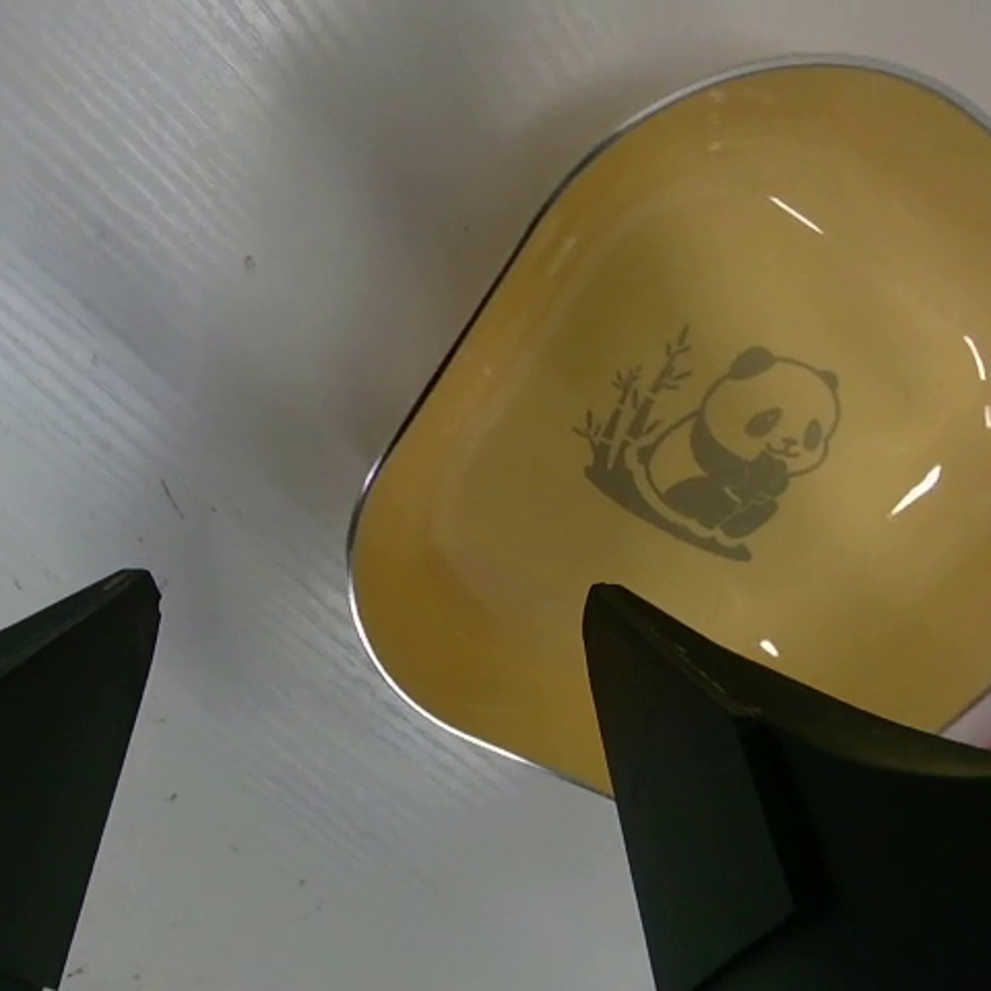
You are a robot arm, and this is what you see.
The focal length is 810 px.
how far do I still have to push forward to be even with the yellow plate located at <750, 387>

4.9 cm

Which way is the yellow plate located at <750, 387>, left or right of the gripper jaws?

right

